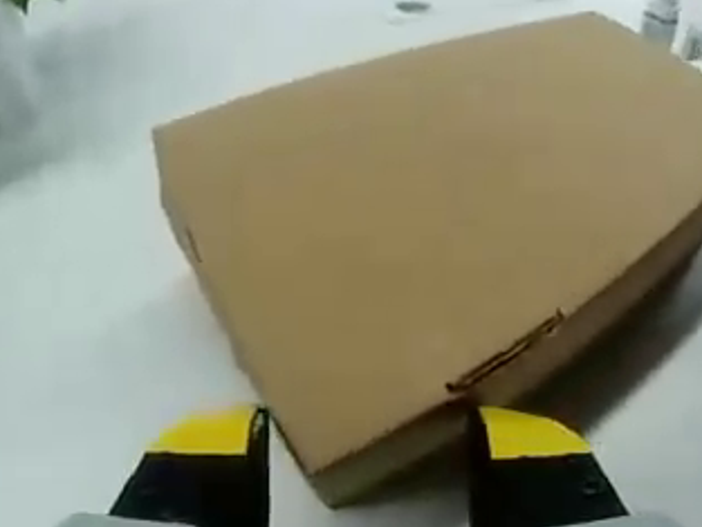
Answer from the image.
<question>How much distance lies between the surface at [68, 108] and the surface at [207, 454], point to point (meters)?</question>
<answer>0.410</answer>
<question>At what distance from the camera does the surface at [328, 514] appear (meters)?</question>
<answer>0.174</answer>
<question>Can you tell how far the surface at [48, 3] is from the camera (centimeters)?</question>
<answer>62.5</answer>
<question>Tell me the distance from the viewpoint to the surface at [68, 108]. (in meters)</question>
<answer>0.374</answer>
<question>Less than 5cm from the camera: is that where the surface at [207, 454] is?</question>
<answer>No.</answer>
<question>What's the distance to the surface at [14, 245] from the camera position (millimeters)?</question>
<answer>269</answer>
